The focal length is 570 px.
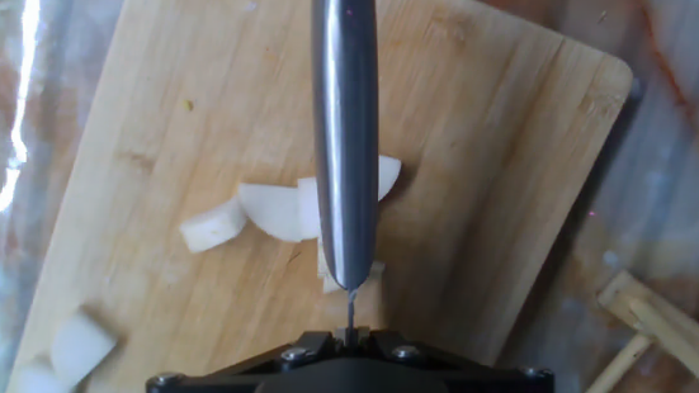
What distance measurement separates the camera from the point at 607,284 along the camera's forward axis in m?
0.300

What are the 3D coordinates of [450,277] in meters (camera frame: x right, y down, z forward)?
(0.051, 0.040, 0.287)

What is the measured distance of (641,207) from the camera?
0.290 metres

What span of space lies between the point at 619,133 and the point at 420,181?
10.3cm

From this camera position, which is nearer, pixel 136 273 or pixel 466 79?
pixel 466 79

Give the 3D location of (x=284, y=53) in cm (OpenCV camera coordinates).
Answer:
(-3.1, -6.8, 27.1)

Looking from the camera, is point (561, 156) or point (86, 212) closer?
point (561, 156)

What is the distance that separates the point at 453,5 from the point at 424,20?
15mm

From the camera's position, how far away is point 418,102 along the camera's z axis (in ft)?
0.889

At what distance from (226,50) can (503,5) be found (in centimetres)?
13.5

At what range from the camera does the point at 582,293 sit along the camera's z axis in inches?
11.89

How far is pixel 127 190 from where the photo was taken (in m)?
0.289

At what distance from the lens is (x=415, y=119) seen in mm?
273

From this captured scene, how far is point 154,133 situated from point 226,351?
11.7 cm

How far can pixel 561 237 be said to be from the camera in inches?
11.67

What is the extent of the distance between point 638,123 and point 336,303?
0.575ft

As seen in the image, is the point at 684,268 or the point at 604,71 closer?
the point at 604,71

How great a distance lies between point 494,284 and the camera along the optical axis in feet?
0.939

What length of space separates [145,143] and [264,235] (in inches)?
2.89

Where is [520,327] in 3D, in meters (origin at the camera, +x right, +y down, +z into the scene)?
(0.092, 0.070, 0.308)

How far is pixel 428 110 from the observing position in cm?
27.1
